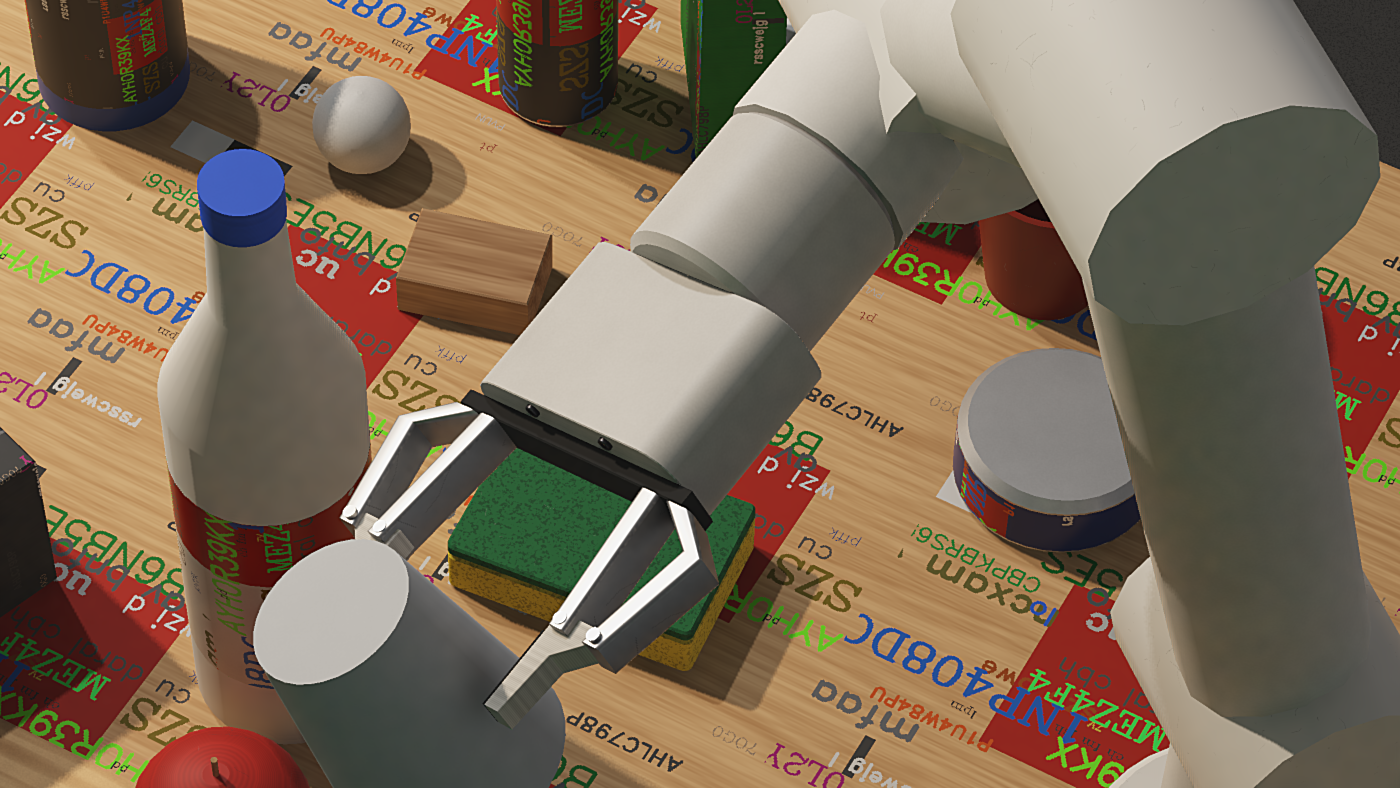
Query: The spot at <903, 166> and the block seen at <474, 272>: distance in metres?
Result: 0.5m
Query: How much distance separates the camera from the spot at <557, 3> in metres?
Result: 1.8m
Query: Give me the range from the camera to the spot at <749, 131>. Give it in metres.
Result: 1.3m
Query: Depth estimate for the bottle seen at <254, 434>, please. Give it in metres.
Result: 1.5m
Query: is the spot at <1329, 181> behind the can seen at <1044, 453> depth-wise
Yes or no?
Result: No
Query: How long would a straight line from the bottle seen at <254, 434> to the can seen at <1044, 453> be in metres?
Result: 0.4m
